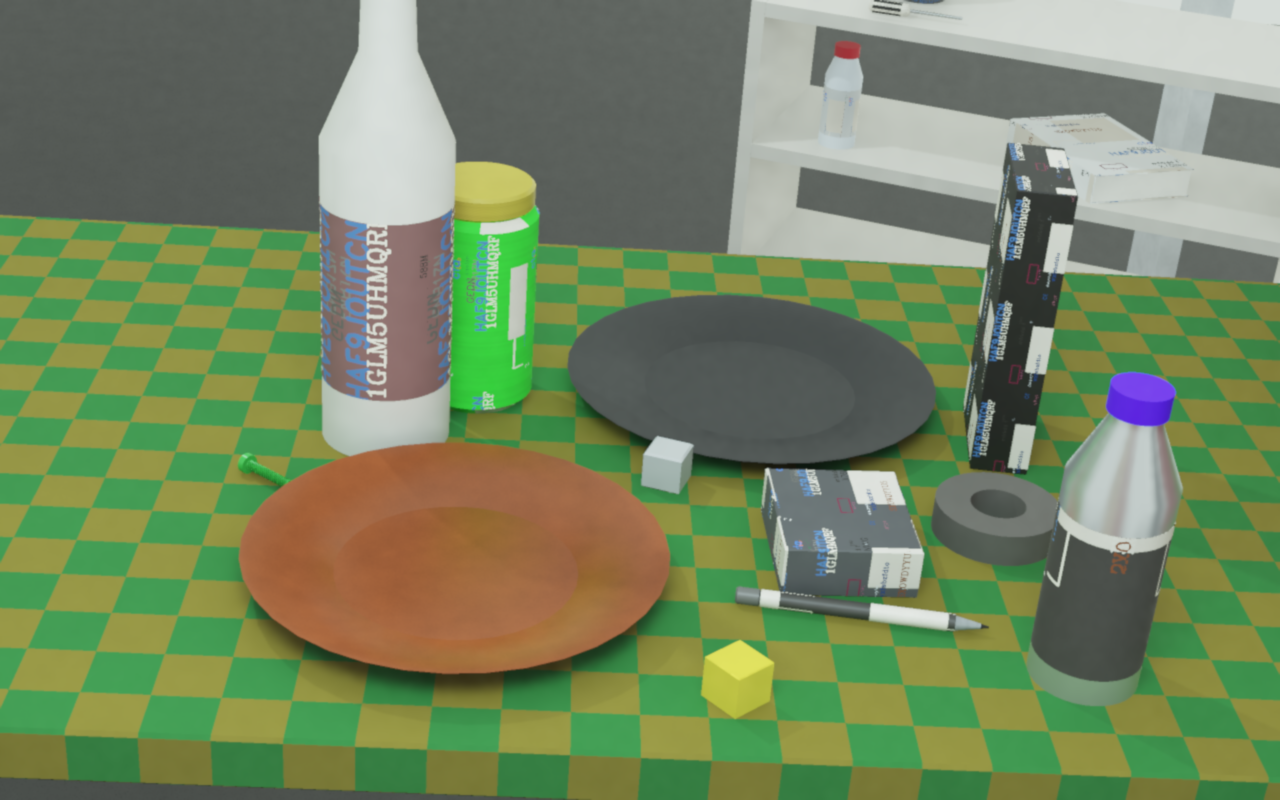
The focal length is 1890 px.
the box @ <1018, 306> depth estimate = 43.3 inches
closer to camera (the jar @ <492, 287> vs pixel <765, 6>) = The jar @ <492, 287>
line length the box @ <1018, 306> to the pen @ <854, 610> = 8.8 inches
the pen @ <854, 610> depth estimate = 39.1 inches
